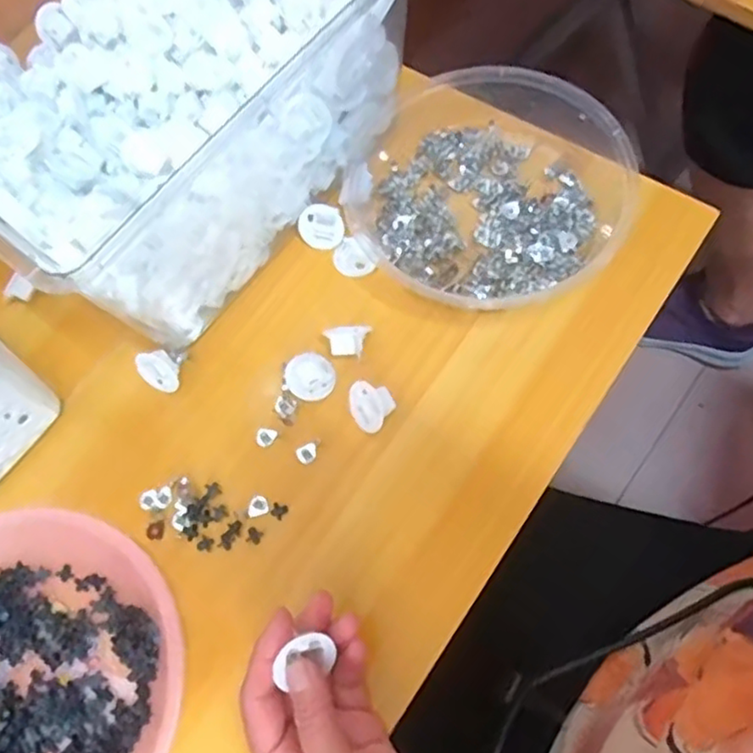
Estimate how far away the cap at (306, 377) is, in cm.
44.0
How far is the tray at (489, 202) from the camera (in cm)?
45.6
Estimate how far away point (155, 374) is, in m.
0.438
